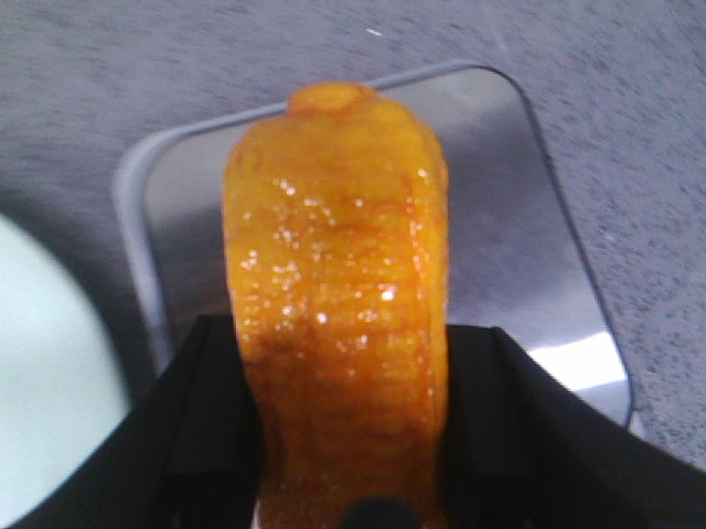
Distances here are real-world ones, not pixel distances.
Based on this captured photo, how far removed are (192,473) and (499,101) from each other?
0.541ft

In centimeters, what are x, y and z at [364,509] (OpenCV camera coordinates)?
(0.1, 3.4, 6.8)

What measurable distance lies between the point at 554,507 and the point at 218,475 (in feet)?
0.154

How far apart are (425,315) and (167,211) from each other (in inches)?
4.27

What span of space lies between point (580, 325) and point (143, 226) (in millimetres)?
143

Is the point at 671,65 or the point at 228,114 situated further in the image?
the point at 671,65

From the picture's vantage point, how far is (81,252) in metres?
0.189

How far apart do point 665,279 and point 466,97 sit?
116mm

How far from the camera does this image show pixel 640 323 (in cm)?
21.9

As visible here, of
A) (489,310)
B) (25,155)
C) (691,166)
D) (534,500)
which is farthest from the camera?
(691,166)

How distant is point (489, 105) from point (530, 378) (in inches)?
5.08

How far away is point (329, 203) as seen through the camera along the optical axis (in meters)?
0.085

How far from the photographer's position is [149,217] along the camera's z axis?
0.168m

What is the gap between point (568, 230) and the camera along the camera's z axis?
0.183 m

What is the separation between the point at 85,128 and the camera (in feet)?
0.657

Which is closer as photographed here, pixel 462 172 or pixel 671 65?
pixel 462 172

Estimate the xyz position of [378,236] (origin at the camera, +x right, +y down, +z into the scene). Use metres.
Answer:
(0.004, -0.001, 0.086)

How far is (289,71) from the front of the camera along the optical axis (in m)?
0.219

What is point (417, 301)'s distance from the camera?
0.088 m

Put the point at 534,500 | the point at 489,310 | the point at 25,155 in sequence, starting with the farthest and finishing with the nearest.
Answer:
the point at 25,155 → the point at 489,310 → the point at 534,500

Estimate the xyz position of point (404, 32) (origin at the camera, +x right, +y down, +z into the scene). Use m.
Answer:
(0.021, -0.089, 0.232)

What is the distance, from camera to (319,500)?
9.1 centimetres

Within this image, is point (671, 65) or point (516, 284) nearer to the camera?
point (516, 284)
